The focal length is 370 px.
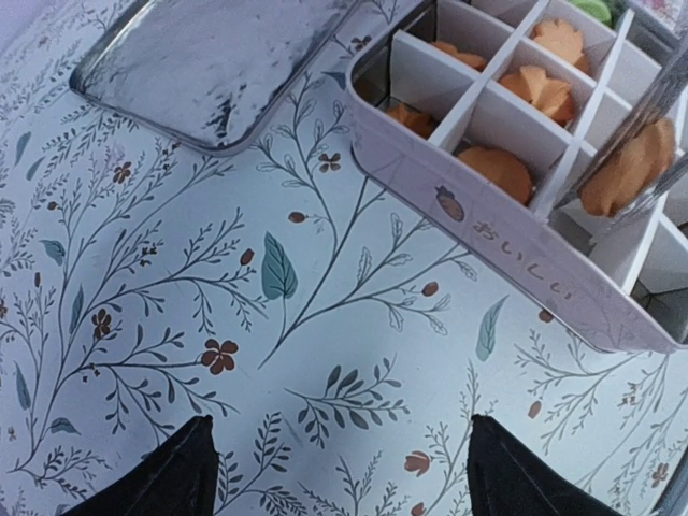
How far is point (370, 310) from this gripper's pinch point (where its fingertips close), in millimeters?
75

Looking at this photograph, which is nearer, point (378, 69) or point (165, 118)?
point (378, 69)

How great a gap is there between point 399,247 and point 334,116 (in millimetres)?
79

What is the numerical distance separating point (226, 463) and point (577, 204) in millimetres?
208

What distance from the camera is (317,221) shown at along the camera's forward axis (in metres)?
0.174

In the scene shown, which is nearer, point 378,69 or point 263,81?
point 378,69

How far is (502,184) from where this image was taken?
14.7 centimetres

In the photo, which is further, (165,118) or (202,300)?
(165,118)

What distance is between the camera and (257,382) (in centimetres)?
15.9

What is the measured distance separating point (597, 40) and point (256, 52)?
0.202m

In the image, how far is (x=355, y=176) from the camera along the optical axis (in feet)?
0.585

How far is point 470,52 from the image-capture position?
17.0 centimetres

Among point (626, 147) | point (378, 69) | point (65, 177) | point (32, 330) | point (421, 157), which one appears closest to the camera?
point (626, 147)

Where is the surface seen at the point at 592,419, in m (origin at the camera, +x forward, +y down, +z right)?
(0.140, 0.083, 0.125)

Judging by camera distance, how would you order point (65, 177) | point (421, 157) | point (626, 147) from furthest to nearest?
point (65, 177) > point (421, 157) > point (626, 147)

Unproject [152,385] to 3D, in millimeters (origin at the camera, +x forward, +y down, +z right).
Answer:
(161, 67, -96)

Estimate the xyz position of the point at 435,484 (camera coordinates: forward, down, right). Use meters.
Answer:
(0.141, 0.105, 0.043)

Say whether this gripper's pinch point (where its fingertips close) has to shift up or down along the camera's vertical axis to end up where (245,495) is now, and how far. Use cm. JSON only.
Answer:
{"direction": "down", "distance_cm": 6.4}

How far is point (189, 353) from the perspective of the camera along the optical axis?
164 millimetres

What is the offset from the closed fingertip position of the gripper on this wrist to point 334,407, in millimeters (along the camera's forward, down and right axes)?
(60, 17, -3)

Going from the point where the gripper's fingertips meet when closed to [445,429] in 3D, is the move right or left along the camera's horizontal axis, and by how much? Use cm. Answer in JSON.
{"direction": "right", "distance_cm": 4.7}

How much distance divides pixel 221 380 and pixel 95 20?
33.4 cm

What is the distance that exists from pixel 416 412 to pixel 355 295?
0.197 ft

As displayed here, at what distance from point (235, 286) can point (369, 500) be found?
119mm

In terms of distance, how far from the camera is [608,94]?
0.126 metres

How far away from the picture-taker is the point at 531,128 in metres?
0.130

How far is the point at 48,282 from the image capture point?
180mm
